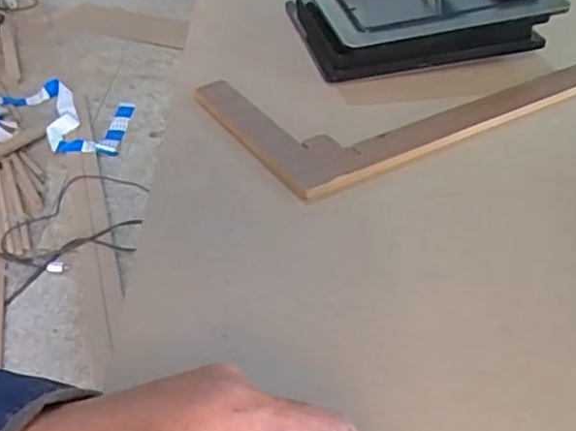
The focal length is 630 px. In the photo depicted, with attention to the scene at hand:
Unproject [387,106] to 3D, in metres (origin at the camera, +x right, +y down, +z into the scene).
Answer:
(0.087, -0.096, 0.551)

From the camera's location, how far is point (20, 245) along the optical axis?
6.746 ft

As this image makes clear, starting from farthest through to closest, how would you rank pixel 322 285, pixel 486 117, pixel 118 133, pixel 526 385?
1. pixel 118 133
2. pixel 486 117
3. pixel 322 285
4. pixel 526 385

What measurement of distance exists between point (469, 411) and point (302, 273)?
0.13 meters

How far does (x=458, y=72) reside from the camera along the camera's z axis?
605mm

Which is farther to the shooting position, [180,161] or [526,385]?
[180,161]

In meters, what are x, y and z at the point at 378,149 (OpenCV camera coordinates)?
(0.070, -0.051, 0.486)

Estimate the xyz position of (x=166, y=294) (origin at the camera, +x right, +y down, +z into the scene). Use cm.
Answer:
(-7.3, 4.8, 37.9)

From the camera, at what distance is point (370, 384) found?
0.33 metres

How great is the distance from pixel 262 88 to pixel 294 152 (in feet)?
0.36

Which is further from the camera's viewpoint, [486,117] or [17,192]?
[17,192]

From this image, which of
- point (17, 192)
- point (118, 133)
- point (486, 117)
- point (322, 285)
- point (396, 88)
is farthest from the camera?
point (118, 133)

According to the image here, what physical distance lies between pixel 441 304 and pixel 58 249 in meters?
1.87

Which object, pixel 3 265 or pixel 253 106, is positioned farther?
pixel 3 265

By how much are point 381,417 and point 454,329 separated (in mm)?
72

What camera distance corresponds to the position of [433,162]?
48.7 centimetres

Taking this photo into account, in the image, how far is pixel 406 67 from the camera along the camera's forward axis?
0.59 metres

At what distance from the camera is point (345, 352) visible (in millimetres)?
350

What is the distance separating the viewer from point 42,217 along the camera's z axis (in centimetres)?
216.1

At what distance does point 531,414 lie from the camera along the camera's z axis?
321mm

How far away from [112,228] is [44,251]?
226mm

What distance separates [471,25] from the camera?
57.3cm

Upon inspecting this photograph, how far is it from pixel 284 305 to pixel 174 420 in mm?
150
